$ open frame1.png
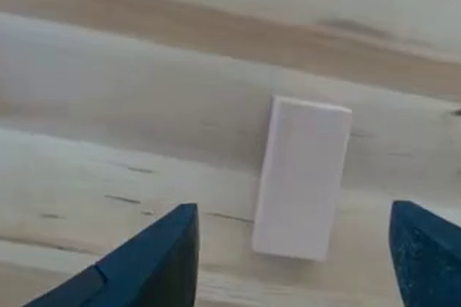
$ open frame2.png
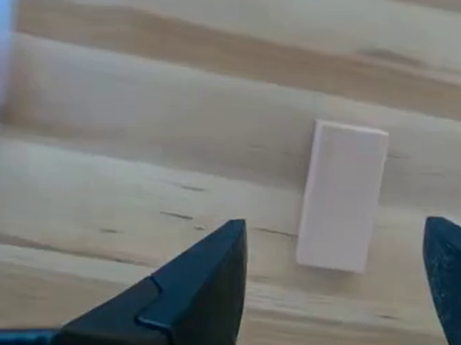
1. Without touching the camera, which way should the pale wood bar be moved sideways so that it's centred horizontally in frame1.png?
left
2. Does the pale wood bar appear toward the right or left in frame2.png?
right
